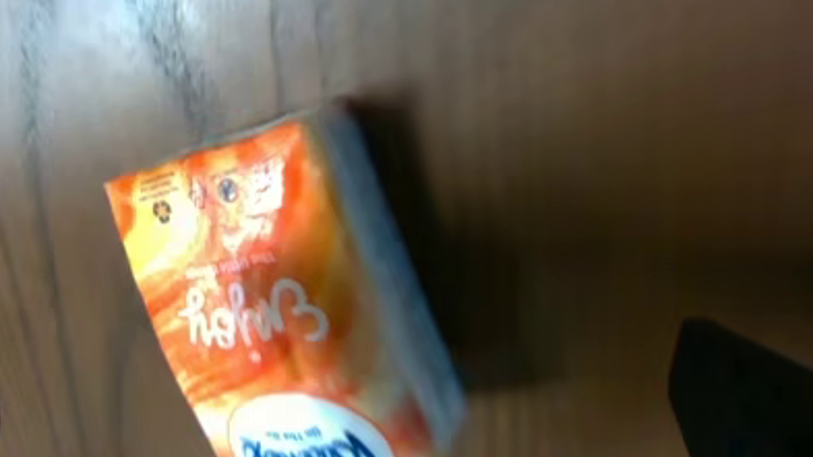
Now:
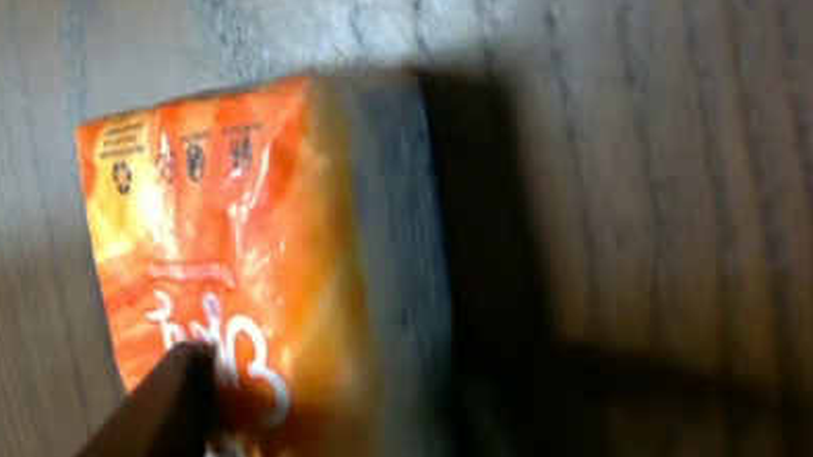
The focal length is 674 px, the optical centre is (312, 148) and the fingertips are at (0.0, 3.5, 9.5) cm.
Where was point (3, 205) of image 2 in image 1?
out of view
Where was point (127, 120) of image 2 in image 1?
[158, 171]
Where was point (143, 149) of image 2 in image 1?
[178, 189]
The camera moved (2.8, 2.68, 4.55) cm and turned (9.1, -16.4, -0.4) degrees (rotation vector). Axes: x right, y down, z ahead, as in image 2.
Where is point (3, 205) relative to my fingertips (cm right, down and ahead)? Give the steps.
Same point in image 1: out of view, so can't triangulate
Estimated depth ≈ 16.9 cm
Right of the camera = (x - centre x) × depth / focal length = (3 - 312) × 16.9 / 674 = -7.7 cm
Down from the camera = (y - centre y) × depth / focal length = (205 - 148) × 16.9 / 674 = 1.4 cm
Offset = (right, down, depth) - fingertips = (-7.7, 1.4, 16.9) - (0.0, 3.5, 9.5) = (-7.7, -2.1, 7.4) cm
If I closed now, would that point be between the fingertips? no
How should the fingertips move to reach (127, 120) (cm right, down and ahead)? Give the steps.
Same point in image 1: (158, 171)
Lens distortion: small
Without the rotation = (158, 171) rotated by (-9.1, 16.4, 0.4) degrees = (352, 278)
Disparity in x = 352 - 127 = 225 px
Pixels from centre = 352 - 312 = 40 px
Depth = (focal length × move right - pixels from centre × move ahead) / disparity = (674 × 2.8 - 40 × 4.55) / 225 = (1887.2 - 182) / 225 = 1705.2 / 225 = 7.6 cm
Right of the camera = (x - centre x) × depth / focal length = (127 - 312) × 7.6 / 674 = -2.1 cm
Down from the camera = (y - centre y) × depth / focal length = (120 - 148) × 7.6 / 674 = -0.3 cm
Offset = (right, down, depth) - fingertips = (-2.1, -0.3, 7.6) - (0.0, 3.5, 9.5) = (-2.1, -3.8, -1.9) cm
If I closed now, would that point be between the fingertips? no
